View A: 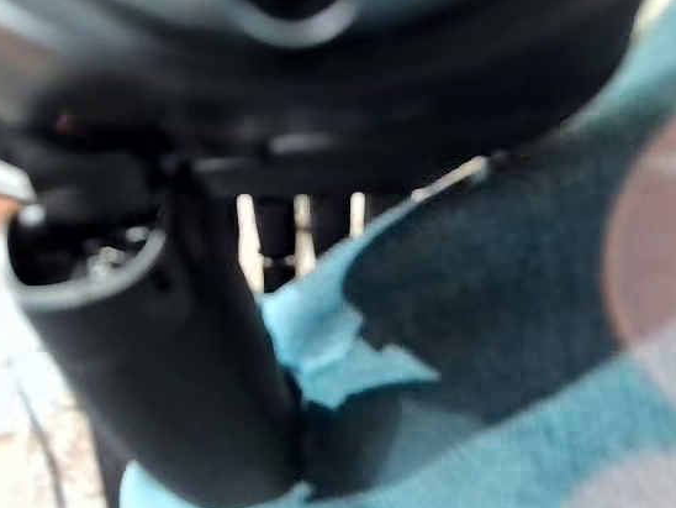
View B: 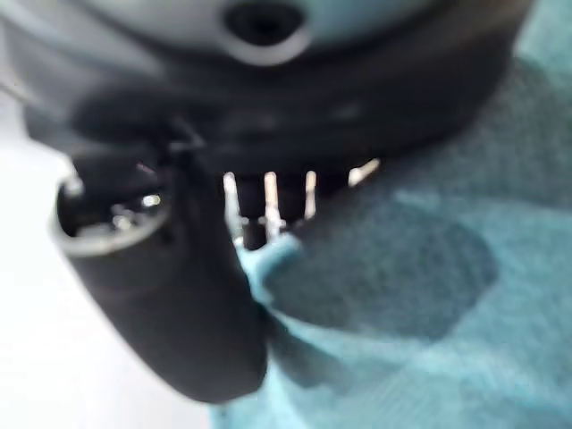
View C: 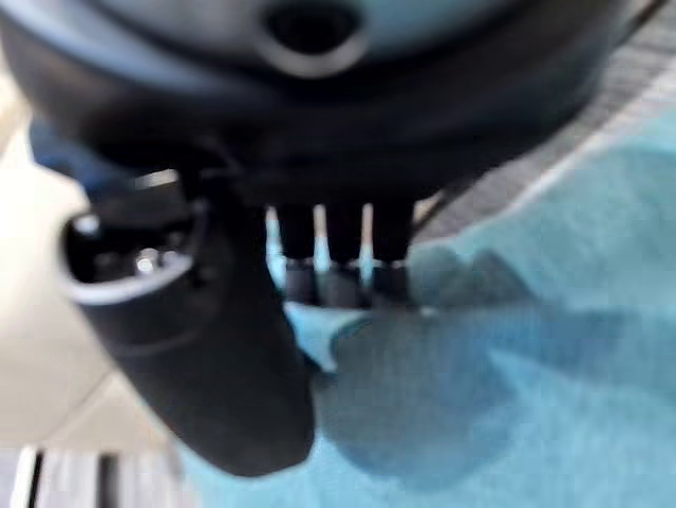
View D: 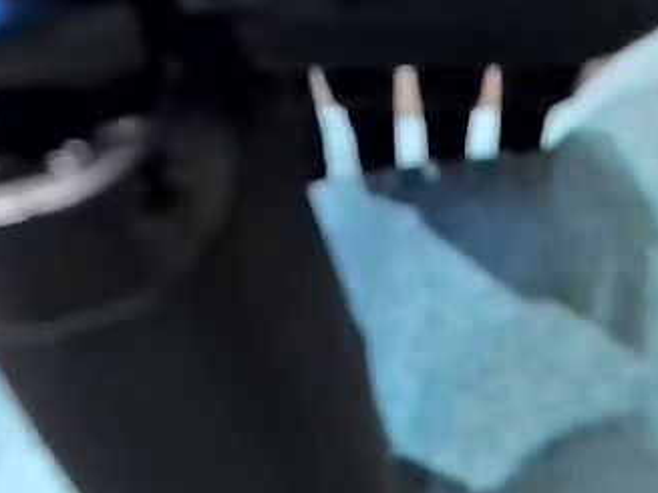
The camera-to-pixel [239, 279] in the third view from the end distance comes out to 3.3 in.
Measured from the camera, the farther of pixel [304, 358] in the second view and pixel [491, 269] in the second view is pixel [304, 358] in the second view.
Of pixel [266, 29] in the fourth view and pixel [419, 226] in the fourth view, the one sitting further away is pixel [419, 226] in the fourth view.
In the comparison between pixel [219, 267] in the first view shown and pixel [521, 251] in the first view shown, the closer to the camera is pixel [219, 267] in the first view shown.
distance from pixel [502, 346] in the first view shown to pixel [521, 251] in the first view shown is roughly 0.9 in
